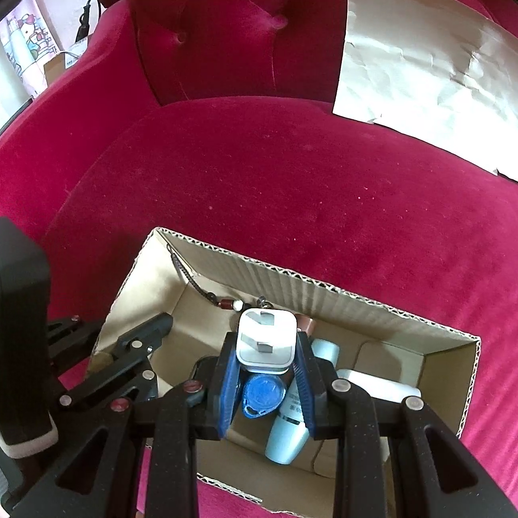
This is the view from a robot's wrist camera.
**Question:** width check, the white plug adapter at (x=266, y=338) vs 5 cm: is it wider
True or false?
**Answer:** false

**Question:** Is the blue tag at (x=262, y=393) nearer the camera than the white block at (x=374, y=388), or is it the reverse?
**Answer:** white block

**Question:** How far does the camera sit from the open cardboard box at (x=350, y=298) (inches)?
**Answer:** 4.4

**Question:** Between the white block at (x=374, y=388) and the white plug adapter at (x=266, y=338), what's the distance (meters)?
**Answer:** 0.065

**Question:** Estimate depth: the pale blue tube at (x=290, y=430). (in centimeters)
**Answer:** 12.7

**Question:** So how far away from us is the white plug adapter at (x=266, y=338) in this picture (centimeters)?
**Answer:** 10.8

